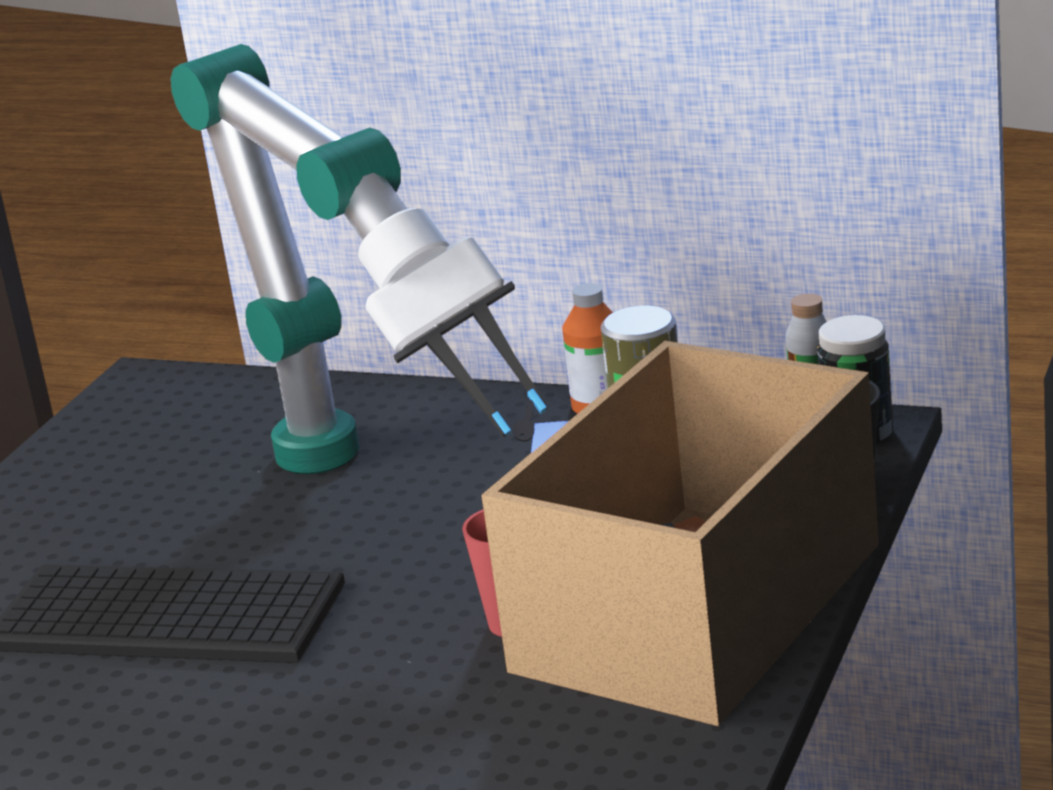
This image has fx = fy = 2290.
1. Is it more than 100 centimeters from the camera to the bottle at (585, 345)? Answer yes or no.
Yes
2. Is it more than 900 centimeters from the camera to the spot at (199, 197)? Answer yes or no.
No
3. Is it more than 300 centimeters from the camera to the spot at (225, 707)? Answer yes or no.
No
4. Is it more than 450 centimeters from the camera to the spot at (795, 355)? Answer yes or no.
No
